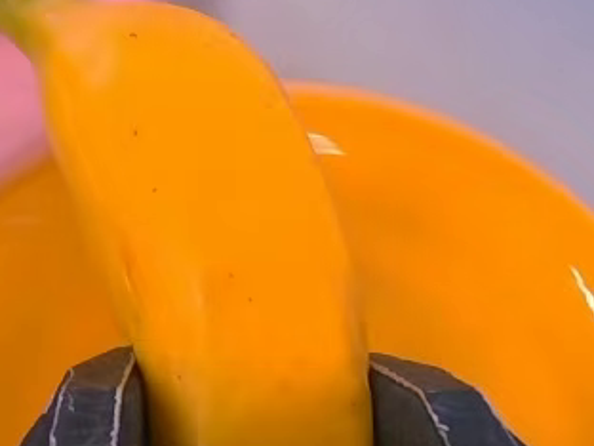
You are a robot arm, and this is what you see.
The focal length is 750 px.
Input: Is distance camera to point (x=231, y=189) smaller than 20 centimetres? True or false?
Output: true
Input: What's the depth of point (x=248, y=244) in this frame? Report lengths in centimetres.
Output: About 8.9 centimetres.
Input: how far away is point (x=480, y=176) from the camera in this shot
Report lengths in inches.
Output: I'd estimate 8.0 inches.
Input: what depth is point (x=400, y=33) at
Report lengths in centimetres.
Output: About 26.5 centimetres.
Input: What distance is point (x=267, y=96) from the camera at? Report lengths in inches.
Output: Estimated at 4.1 inches.
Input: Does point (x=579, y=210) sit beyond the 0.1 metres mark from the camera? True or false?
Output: true
